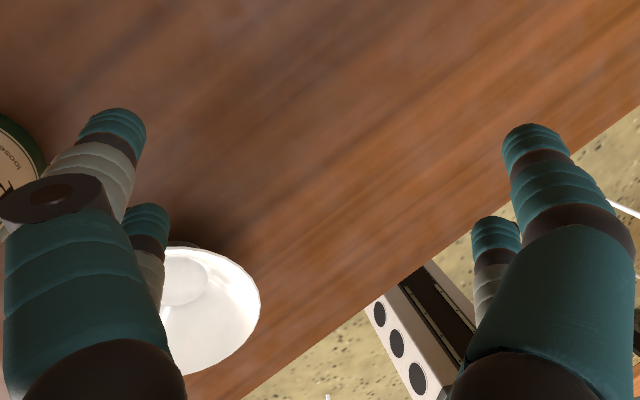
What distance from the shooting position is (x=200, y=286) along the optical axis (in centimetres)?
30.7

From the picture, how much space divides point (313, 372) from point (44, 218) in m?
2.11

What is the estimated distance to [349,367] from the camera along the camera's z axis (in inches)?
79.88

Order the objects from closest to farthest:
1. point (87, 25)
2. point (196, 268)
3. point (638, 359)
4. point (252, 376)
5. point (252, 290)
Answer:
1. point (87, 25)
2. point (252, 290)
3. point (196, 268)
4. point (252, 376)
5. point (638, 359)

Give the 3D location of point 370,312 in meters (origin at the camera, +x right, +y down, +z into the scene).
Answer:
(0.122, 0.273, 0.864)

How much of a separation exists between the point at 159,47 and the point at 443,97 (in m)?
0.23

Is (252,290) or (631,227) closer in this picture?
(252,290)

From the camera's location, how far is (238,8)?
0.23m

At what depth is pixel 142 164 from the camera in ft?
0.86

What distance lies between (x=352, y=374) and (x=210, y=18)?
2.17 metres

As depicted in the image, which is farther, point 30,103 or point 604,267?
point 30,103

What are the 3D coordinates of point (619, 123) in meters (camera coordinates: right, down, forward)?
(1.453, -0.371, 1.729)

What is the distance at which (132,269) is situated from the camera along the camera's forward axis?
6.1 cm

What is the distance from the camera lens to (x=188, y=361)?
29.6 cm

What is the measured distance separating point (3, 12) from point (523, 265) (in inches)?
11.06

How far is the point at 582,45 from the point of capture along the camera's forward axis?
0.33 metres

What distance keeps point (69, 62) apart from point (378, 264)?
1.032 ft

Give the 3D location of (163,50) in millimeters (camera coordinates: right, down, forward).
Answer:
(-102, -98, 233)

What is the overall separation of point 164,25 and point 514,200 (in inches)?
9.03

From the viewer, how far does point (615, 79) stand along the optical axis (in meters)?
0.36

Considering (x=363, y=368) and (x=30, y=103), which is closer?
(x=30, y=103)

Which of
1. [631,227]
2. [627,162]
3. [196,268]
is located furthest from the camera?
[631,227]

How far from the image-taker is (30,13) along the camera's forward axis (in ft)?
0.67
